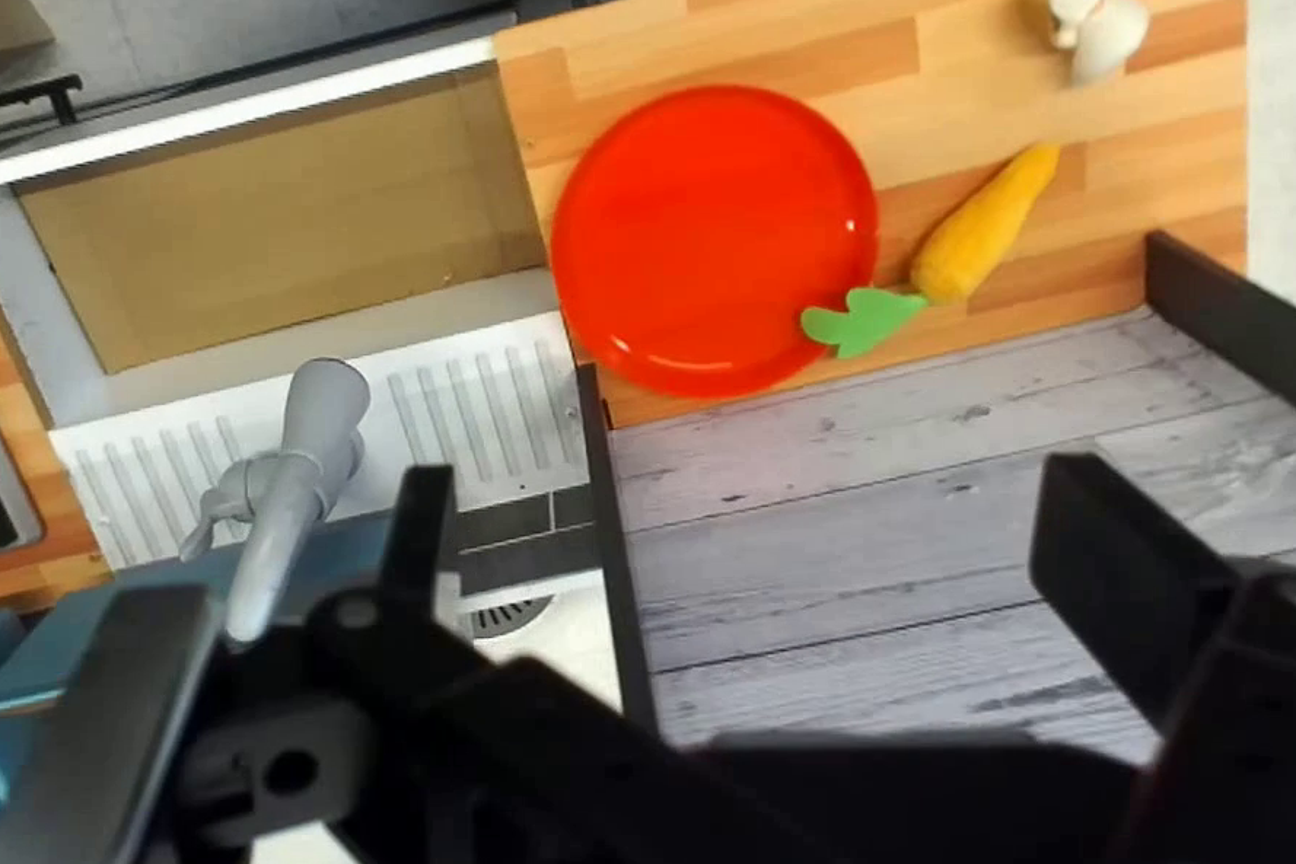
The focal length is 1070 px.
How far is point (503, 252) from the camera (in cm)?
71.1
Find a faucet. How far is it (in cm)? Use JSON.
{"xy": [274, 491], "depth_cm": 51.3}
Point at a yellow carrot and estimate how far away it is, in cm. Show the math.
Location: (974, 236)
Edges: (925, 294), (1054, 146)
Size in pixels = sqrt((1054 - 925)^2 + (294 - 146)^2) = 196 px
True size ≈ 10.6 cm
Distance from the camera = focal length * true size / size in pixels = 1070 * 10.6 / 196 = 57.9 cm
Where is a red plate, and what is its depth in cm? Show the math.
Location: (716, 207)
Edges: (551, 241), (875, 241)
Size in pixels = 875 - 551 = 324 px
True size ≈ 18.0 cm
Distance from the camera = focal length * true size / size in pixels = 1070 * 18.0 / 324 = 59.4 cm
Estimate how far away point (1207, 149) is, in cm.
59.2
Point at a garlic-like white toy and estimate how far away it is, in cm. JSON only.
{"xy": [1098, 18], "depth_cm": 54.3}
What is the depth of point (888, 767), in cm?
9.5
